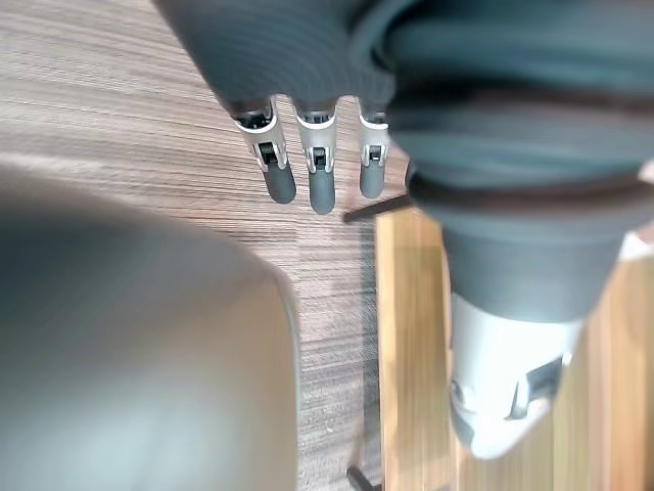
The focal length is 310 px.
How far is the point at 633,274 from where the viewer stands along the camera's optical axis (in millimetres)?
257

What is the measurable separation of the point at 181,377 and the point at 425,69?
91mm

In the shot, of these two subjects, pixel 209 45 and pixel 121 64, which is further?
pixel 121 64

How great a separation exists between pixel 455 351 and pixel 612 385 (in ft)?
0.943

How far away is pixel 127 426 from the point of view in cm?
7.3

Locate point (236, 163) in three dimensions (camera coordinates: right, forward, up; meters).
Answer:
(-0.176, 0.549, 0.161)

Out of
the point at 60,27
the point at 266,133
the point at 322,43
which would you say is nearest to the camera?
the point at 322,43

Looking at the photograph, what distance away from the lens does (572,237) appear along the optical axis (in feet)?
0.176

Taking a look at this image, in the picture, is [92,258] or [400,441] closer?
[92,258]

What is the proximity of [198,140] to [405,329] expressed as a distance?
1.624 feet

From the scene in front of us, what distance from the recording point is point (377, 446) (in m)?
0.672

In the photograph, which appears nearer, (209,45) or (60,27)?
(209,45)

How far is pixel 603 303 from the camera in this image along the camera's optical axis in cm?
27.0

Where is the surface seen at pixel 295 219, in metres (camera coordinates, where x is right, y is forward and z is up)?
(-0.077, 0.597, 0.066)

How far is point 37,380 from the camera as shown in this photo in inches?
3.52

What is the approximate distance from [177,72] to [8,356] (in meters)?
0.560

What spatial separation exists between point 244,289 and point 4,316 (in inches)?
2.71

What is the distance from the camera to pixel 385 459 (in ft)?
1.883

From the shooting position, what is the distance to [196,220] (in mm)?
518

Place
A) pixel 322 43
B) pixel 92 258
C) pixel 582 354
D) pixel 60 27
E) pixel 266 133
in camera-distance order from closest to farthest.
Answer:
pixel 322 43 < pixel 92 258 < pixel 266 133 < pixel 582 354 < pixel 60 27

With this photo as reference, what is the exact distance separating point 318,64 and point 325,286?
1.849 ft

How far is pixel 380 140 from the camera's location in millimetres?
130

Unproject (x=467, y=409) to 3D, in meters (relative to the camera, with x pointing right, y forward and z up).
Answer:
(0.037, 0.086, -0.044)
